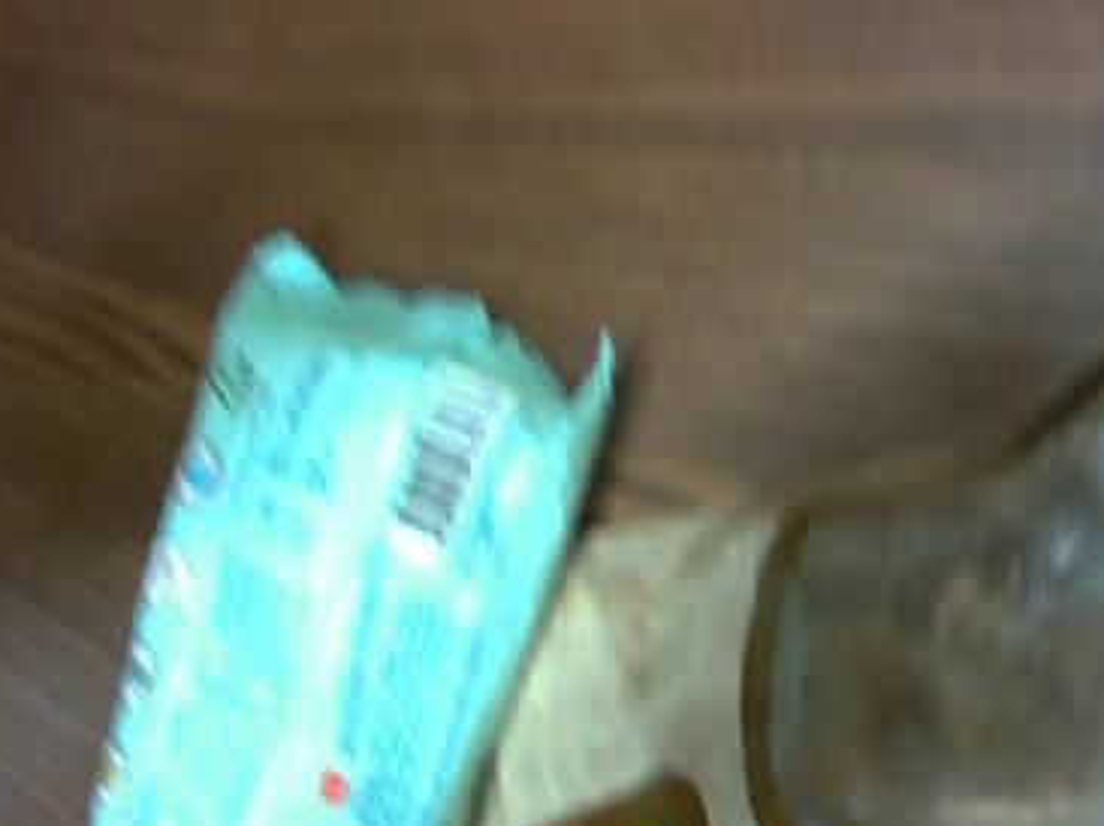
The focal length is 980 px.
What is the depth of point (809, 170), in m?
0.149
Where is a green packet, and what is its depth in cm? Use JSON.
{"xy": [390, 438], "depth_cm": 15.5}
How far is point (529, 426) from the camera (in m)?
0.147
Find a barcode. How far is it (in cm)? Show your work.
Location: (450, 438)
Edges: (414, 528), (479, 378)
Size in pixels = √((479 − 414)² + (528 − 378)²) = 163 px
Physical size ≈ 2.5 cm
Distance from the camera = focal length × physical size ÷ size in pixels = 980 × 2.5 ÷ 163 = 15.0 cm
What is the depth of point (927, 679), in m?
0.117
